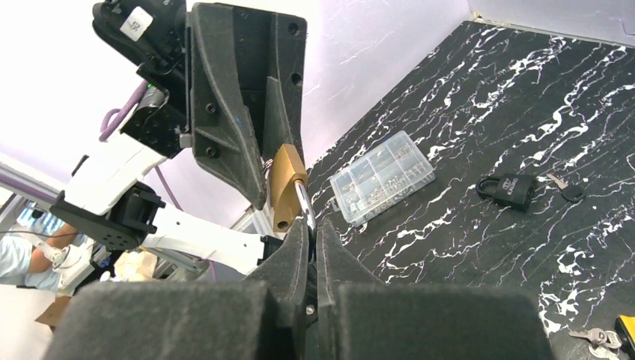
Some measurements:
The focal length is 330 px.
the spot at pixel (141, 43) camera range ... 25.5 cm
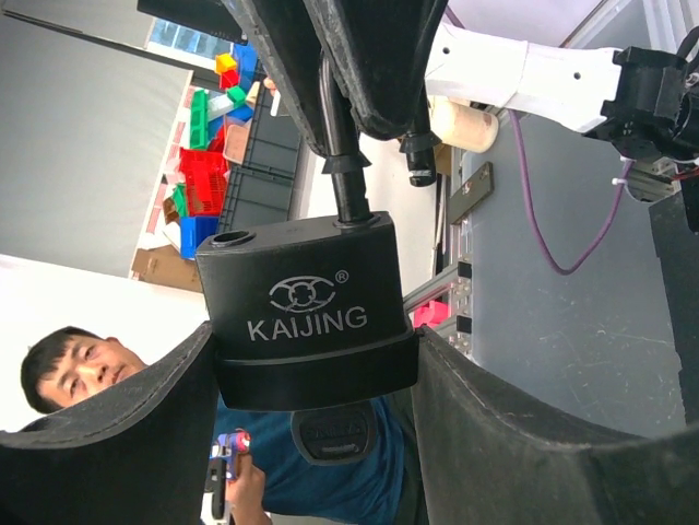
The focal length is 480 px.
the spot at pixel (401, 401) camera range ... 113.2 cm
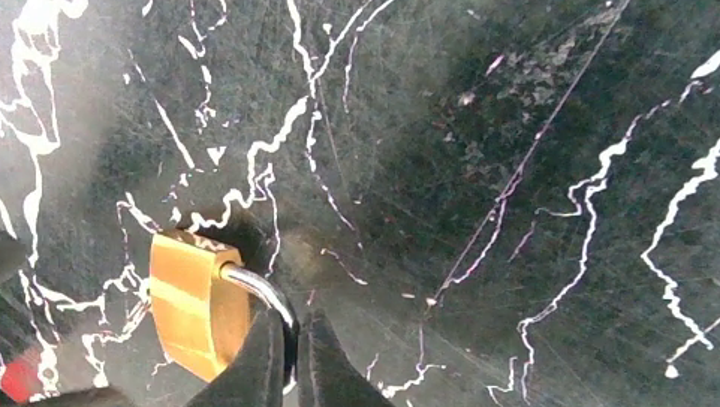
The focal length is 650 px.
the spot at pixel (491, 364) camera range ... 14.5 cm
